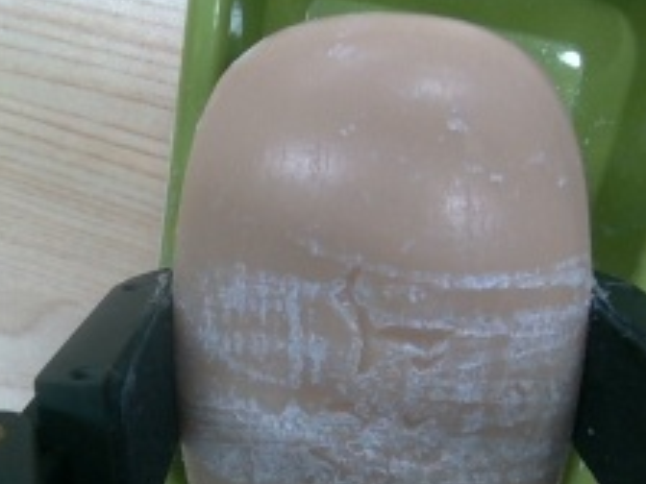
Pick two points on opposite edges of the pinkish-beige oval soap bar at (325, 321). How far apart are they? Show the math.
True size ≈ 5.0 cm
Edge pixels: (177, 321), (583, 321)
Apparent size = 583 − 177 = 406 px
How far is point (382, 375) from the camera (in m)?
0.07
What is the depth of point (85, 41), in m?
0.13
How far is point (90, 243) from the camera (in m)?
0.15
